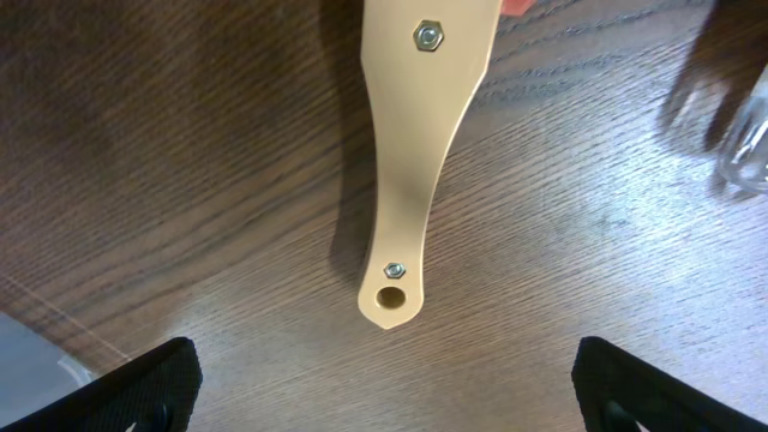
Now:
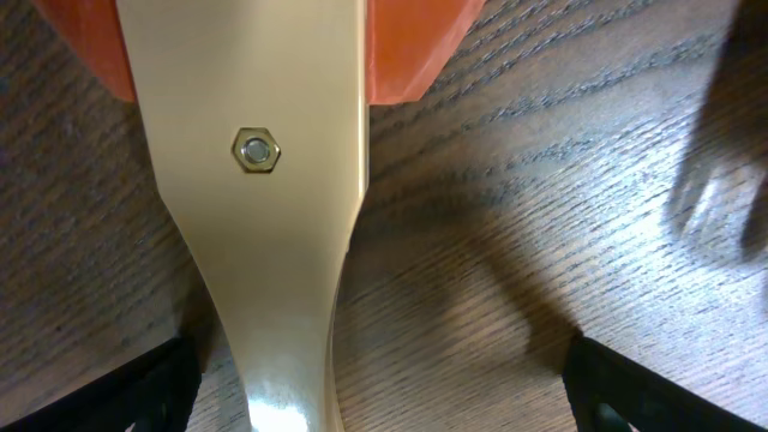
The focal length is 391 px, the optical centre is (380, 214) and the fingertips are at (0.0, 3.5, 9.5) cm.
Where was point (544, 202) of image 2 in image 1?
[584, 96]
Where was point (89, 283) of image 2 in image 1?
[265, 131]
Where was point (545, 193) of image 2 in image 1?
[586, 90]
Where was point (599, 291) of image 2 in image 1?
[608, 164]
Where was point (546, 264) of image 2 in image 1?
[578, 142]
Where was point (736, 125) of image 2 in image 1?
[717, 52]
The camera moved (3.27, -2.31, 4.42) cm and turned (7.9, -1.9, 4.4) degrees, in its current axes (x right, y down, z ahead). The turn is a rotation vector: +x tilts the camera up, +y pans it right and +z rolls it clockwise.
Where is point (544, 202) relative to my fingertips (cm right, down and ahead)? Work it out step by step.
Same point in image 1: (584, 96)
Lens distortion: small
With the camera's turn undone = (584, 96) rotated by (-7.9, 1.9, -4.4) degrees = (586, 136)
Parallax in y = 136 - 202 = -66 px
Pixels from centre = 136 - 214 = -78 px
Depth = (focal length * move down - pixels from centre * move ahead) / parallax = (391 * (-2.31) - (-78) * 4.42) / (-66) = (-903.21 - (-344.76)) / (-66) = -558.45 / (-66) = 8.5 cm
Right of the camera = (x - centre x) * depth / focal length = (544 - 380) * 8.5 / 391 = 3.6 cm
Down from the camera = (y - centre y) * depth / focal length = (202 - 214) * 8.5 / 391 = -0.3 cm
Offset = (right, down, depth) - fingertips = (3.6, -0.3, 8.5) - (0.0, 3.5, 9.5) = (3.6, -3.8, -1.0) cm
Between the fingers? no
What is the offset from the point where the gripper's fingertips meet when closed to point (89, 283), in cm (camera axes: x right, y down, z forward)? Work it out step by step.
Same point in image 1: (265, 131)
Lens distortion: small
With the camera's turn undone = (265, 131) rotated by (-7.9, 1.9, -4.4) degrees = (277, 195)
Parallax in x = 277 - 89 = 188 px
Pixels from centre = 277 - 380 = -103 px
Depth = (focal length * move right - pixels from centre * move ahead) / parallax = (391 * 3.27 - (-103) * 4.42) / 188 = (1278.57 - (-455.26)) / 188 = 1733.83 / 188 = 9.2 cm
Right of the camera = (x - centre x) * depth / focal length = (89 - 380) * 9.2 / 391 = -6.8 cm
Down from the camera = (y - centre y) * depth / focal length = (283 - 214) * 9.2 / 391 = 1.6 cm
Offset = (right, down, depth) - fingertips = (-6.8, 1.6, 9.2) - (0.0, 3.5, 9.5) = (-6.8, -1.9, -0.3) cm
Between the fingers? no
